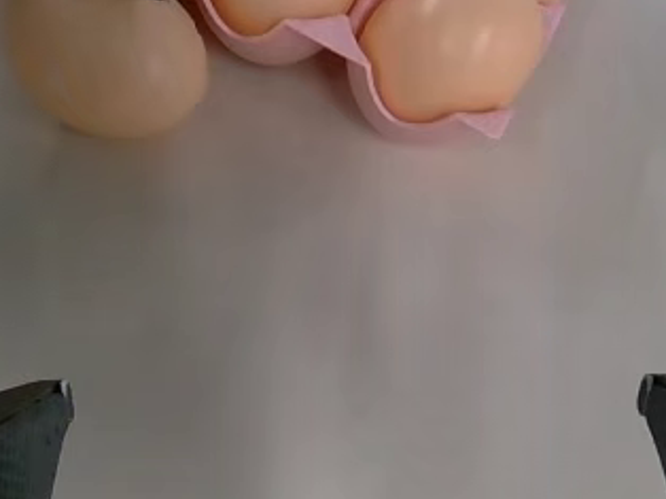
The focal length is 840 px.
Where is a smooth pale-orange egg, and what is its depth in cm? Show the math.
Location: (111, 58)
Edge pixels: (7, 34), (206, 86)
Apparent size = √((206 - 7)² + (86 - 34)²) = 206 px
Physical size ≈ 4.5 cm
Distance = focal length × physical size / apparent size = 840 × 4.5 / 206 = 18.3 cm
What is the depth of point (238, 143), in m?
0.220
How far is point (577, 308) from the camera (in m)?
0.220
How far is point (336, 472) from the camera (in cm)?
18.7
